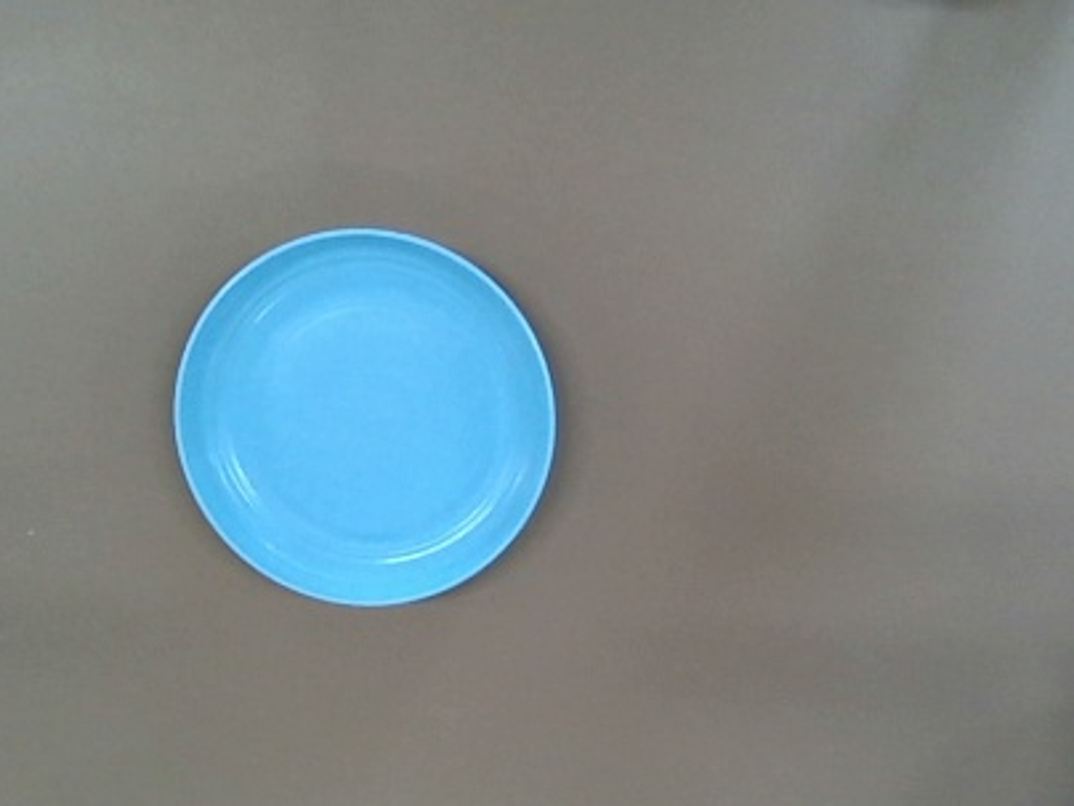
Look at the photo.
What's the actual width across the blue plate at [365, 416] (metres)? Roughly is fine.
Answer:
Close to 0.21 m.
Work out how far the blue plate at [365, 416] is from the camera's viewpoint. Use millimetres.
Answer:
Somewhere near 557 mm.
